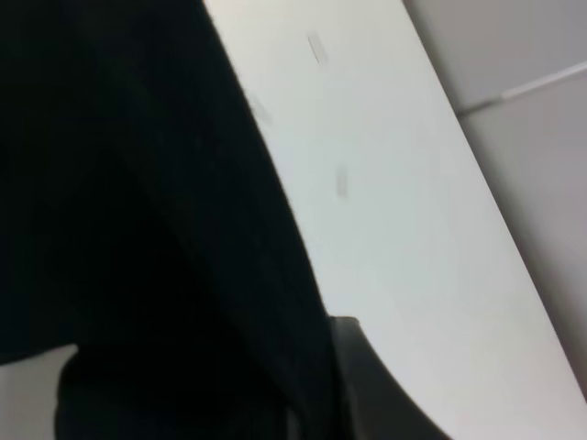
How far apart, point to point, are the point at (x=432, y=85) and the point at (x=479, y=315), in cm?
Roughly 24.8 cm
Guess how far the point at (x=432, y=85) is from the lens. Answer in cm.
Roughly 59.2 cm
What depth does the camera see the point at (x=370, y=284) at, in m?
Roughly 0.538 m
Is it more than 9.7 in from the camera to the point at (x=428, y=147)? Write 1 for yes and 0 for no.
1
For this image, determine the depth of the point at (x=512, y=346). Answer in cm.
Roughly 61.1 cm
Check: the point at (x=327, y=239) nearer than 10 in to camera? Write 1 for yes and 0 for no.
0
